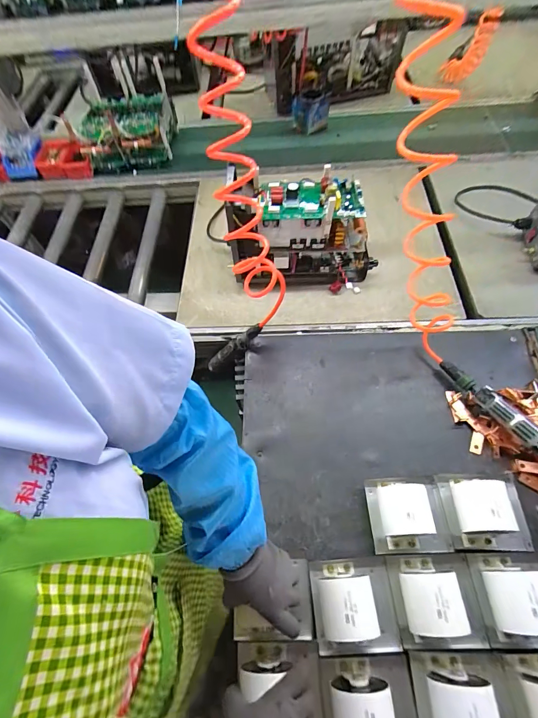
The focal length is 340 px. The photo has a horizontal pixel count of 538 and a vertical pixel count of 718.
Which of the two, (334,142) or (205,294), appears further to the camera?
(334,142)

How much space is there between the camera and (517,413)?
62.5cm

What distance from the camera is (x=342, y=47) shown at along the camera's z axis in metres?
1.212

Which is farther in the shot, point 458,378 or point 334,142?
point 334,142

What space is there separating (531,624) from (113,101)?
175.8 centimetres

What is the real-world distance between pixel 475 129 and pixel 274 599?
4.824 ft

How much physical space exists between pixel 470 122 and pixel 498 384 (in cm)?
97.6

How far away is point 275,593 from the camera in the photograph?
439mm

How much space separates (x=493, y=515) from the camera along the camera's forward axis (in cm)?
50.5

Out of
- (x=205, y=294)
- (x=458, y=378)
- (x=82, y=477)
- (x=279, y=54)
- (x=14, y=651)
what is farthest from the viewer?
(x=279, y=54)

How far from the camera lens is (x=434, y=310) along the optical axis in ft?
2.649

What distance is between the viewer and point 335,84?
53.14 inches

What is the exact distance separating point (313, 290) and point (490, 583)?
0.674m

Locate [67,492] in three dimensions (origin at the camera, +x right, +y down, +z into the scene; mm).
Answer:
(-115, 76, 189)

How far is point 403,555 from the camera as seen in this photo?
0.542 meters

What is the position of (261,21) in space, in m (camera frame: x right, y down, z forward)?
(-0.019, -0.801, 0.850)

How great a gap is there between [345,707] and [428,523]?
25.3 centimetres

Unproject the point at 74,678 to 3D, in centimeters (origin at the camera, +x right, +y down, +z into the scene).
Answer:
(-10.2, 16.7, 17.0)

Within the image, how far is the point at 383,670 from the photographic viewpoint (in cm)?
48.1

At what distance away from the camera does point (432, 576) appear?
462 millimetres

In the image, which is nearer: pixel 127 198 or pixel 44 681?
pixel 44 681

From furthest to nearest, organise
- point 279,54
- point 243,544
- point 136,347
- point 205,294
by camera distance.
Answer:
point 279,54, point 205,294, point 243,544, point 136,347

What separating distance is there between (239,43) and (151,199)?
0.727 meters
